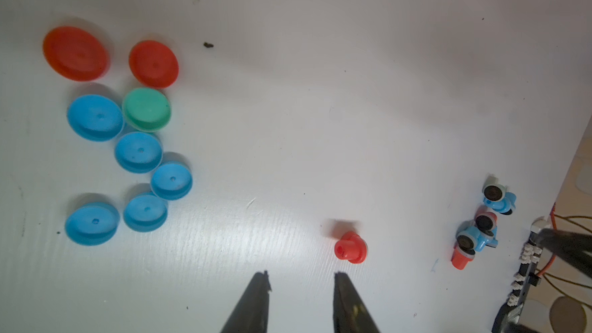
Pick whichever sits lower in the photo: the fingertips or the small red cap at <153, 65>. the fingertips
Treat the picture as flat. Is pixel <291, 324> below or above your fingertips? below
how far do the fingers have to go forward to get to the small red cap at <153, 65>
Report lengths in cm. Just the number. 8.9
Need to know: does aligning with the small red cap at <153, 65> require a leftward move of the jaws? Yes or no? yes
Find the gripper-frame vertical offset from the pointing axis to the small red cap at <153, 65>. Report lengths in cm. up: 7.2
